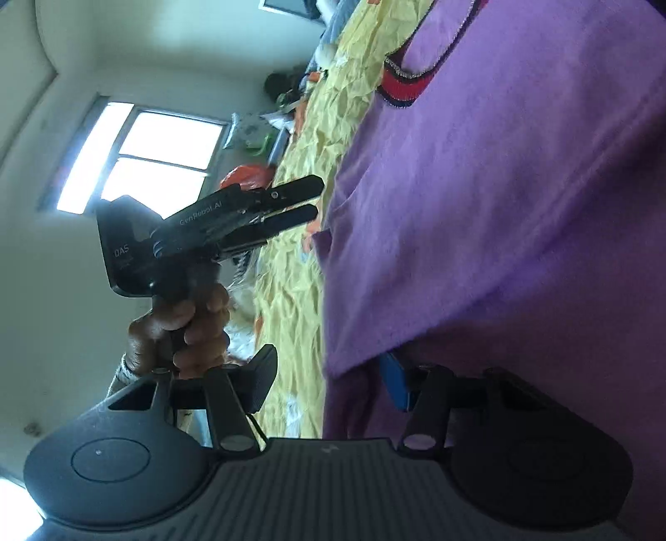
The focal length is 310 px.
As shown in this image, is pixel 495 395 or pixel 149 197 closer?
pixel 495 395

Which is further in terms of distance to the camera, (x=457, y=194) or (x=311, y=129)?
(x=311, y=129)

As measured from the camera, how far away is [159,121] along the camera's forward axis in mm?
2149

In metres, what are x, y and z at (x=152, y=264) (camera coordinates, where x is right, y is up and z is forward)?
(-0.142, 0.015, 0.217)

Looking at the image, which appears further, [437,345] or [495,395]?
[437,345]

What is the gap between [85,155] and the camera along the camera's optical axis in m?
1.881

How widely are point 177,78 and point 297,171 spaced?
9.095ft

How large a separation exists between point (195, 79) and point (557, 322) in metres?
3.250

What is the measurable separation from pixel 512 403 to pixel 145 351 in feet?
0.864

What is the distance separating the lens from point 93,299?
1791 millimetres

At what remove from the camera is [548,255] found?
0.094m

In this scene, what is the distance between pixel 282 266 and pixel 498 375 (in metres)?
0.500

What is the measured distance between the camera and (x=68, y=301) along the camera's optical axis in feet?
5.587

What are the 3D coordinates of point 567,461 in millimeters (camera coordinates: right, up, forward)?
(47, -36, 41)

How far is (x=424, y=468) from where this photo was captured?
0.162 ft

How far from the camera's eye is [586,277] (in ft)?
0.257

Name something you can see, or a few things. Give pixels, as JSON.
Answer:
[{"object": "shirt", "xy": [499, 187]}, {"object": "bright window", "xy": [141, 158]}]

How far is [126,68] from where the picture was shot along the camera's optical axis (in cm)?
203.8
